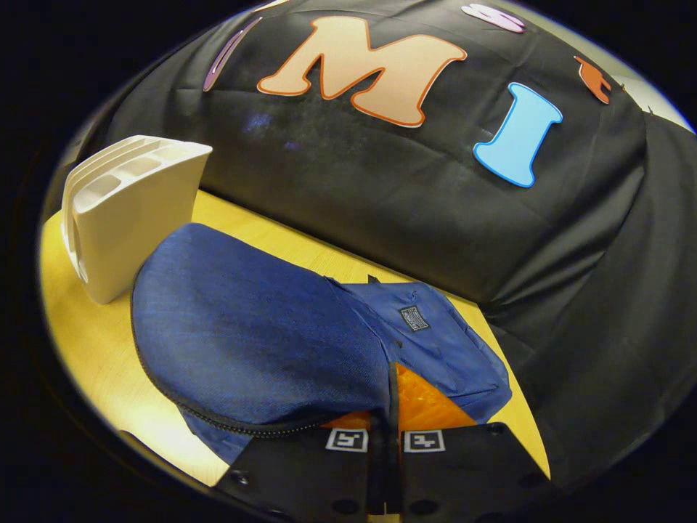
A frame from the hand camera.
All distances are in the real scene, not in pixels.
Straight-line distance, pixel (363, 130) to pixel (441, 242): 306 mm.
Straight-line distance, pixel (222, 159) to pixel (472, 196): 565 mm.
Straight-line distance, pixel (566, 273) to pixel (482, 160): 427 mm.
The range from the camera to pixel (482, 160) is 362 mm.
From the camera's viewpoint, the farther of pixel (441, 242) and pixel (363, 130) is pixel (441, 242).
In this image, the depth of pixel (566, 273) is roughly 422 mm.
